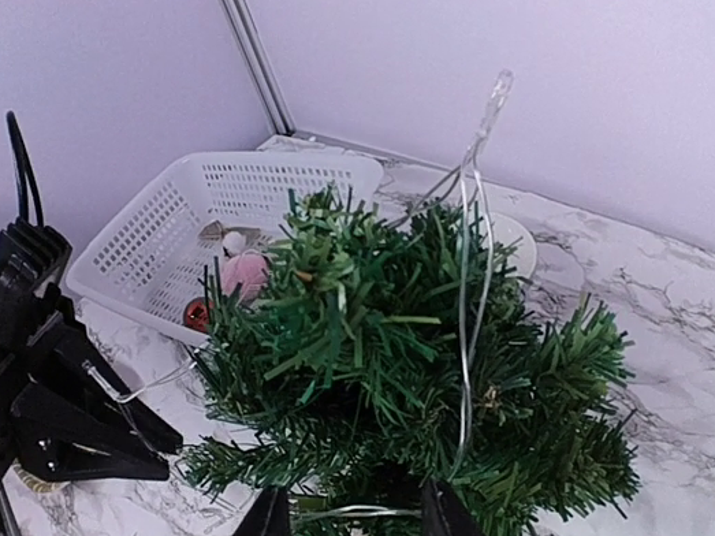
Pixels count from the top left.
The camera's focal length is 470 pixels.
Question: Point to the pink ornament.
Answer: (249, 270)

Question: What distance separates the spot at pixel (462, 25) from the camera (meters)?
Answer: Roughly 0.471 m from the viewpoint.

